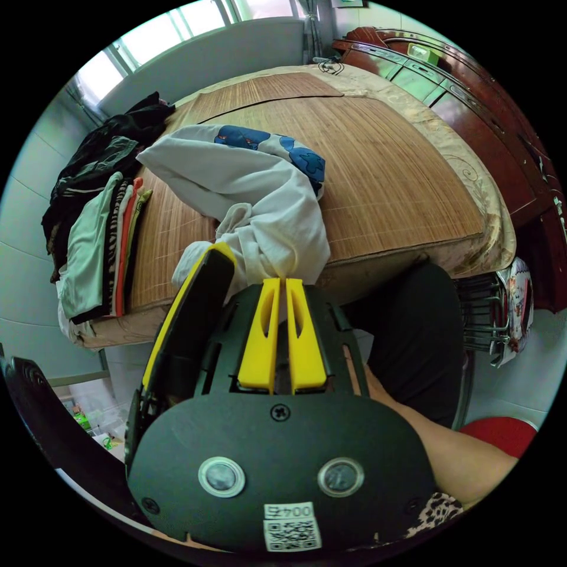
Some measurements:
The depth at the spot at (420,250) is 27.3 cm.
Of the spot at (306,169) and the spot at (384,194), the more remote from the camera is the spot at (384,194).
The depth of the spot at (400,237) is 27.7 cm.
